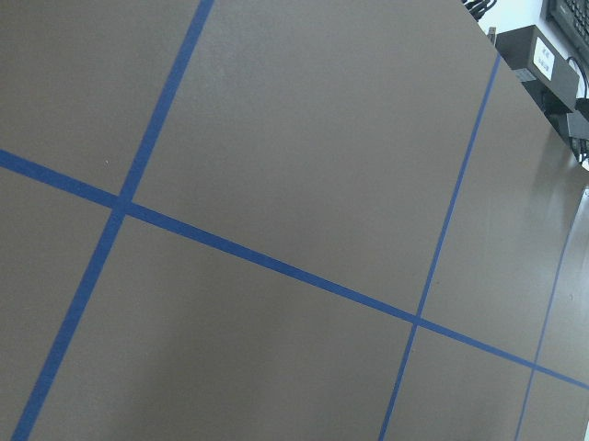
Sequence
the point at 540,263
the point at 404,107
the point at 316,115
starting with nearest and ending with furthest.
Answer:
the point at 316,115
the point at 404,107
the point at 540,263

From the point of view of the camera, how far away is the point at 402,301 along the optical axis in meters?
0.525

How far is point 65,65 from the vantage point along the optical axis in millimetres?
281

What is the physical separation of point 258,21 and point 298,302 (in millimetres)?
261

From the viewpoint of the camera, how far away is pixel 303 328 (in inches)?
16.89

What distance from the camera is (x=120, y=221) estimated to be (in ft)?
1.021

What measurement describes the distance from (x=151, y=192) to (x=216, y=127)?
0.251ft

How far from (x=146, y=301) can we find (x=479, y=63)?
52.7 cm

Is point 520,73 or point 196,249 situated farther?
point 520,73

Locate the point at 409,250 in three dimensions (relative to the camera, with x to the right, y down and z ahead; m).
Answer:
(0.140, 0.034, 0.526)

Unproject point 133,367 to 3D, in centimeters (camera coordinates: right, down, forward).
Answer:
(-12.3, 11.1, 32.6)

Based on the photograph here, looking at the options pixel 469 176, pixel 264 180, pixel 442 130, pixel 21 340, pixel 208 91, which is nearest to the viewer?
pixel 21 340

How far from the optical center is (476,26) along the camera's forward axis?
0.574m

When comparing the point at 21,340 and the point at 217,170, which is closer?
the point at 21,340

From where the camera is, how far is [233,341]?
37.9cm

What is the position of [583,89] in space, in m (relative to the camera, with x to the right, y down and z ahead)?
(0.715, -0.331, 1.053)

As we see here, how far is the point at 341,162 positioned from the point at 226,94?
0.472 ft

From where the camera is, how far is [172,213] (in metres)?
0.335

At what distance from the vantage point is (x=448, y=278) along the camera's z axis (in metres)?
0.585

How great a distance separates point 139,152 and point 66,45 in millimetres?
82

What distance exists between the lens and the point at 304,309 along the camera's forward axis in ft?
1.403

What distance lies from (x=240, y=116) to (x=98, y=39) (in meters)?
0.120
